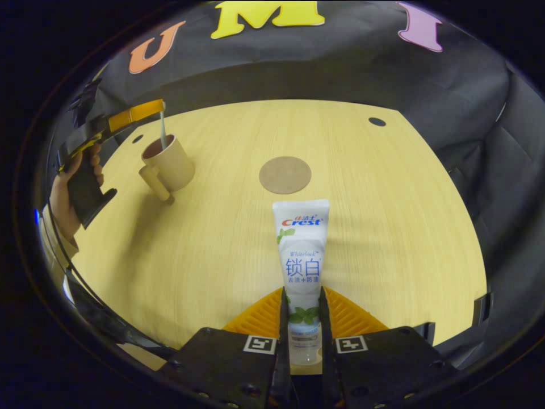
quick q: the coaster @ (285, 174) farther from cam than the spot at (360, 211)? yes
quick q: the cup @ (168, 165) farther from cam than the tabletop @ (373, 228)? yes
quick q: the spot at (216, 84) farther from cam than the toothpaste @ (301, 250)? yes
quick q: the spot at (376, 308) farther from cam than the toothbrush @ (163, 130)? no
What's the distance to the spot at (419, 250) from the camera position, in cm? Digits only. 20.0
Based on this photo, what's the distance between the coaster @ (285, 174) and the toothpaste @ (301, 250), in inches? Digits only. 8.4
